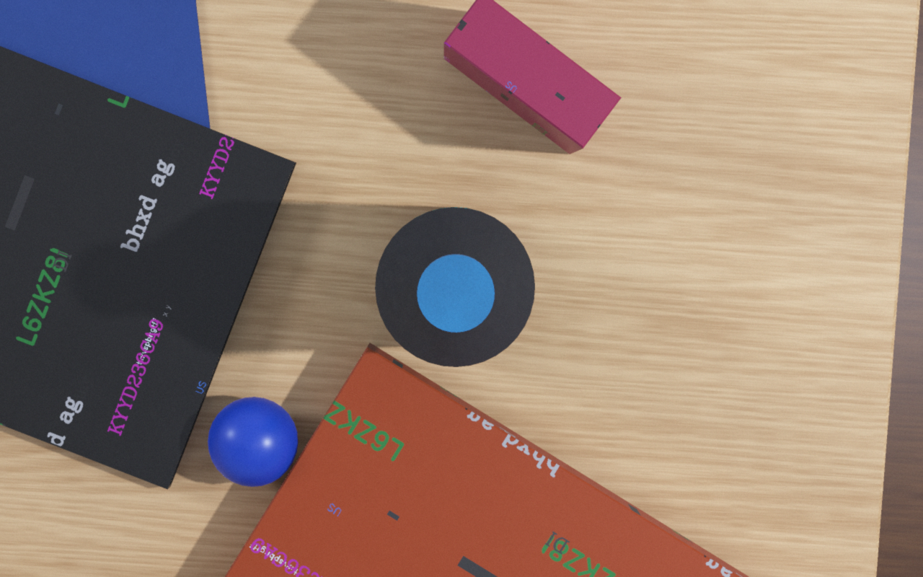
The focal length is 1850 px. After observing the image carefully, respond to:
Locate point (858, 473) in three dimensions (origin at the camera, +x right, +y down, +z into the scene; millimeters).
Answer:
(195, 91, 908)

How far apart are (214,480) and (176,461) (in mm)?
24

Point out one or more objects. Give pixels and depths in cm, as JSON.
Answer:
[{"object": "bottle", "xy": [455, 287], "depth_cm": 71.4}, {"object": "ball", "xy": [252, 441], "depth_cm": 86.2}]

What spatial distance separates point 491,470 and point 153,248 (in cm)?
19.4

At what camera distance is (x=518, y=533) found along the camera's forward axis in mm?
878

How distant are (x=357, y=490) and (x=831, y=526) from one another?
23.5 centimetres

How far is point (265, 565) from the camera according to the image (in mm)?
877

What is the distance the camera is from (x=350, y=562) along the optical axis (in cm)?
87.7

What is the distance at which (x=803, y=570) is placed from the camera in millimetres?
910

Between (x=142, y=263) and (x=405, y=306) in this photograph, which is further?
(x=142, y=263)

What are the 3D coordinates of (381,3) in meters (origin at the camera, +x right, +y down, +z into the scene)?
(-0.039, -0.138, 0.896)

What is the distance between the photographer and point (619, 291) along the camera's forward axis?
90.3 centimetres

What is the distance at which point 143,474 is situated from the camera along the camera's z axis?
0.892 metres

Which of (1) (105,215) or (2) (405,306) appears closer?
(2) (405,306)

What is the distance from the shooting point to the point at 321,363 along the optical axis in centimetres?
90.4

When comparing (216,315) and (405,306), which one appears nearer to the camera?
(405,306)

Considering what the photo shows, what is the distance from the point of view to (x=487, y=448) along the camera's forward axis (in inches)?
34.47

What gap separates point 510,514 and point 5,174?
291mm
